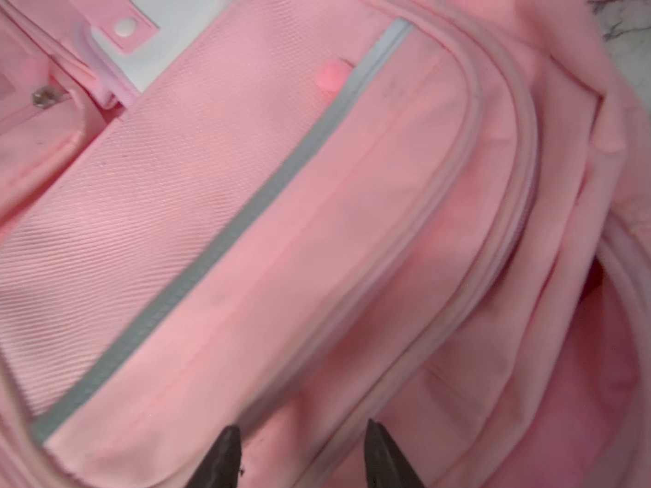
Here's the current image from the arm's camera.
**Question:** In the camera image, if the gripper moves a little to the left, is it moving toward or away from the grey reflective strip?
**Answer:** toward

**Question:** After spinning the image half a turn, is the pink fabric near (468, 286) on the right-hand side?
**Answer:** no

